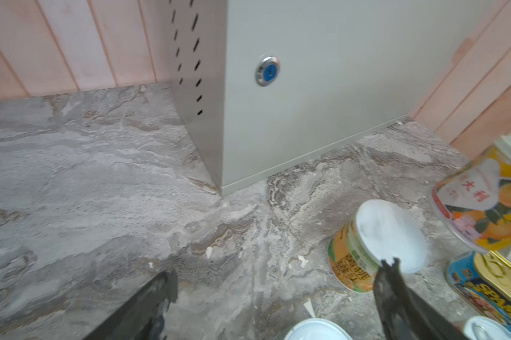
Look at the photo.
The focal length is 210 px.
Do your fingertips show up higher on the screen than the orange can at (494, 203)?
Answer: No.
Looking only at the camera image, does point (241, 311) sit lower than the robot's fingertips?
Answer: Yes.
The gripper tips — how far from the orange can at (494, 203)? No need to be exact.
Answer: 18 cm.
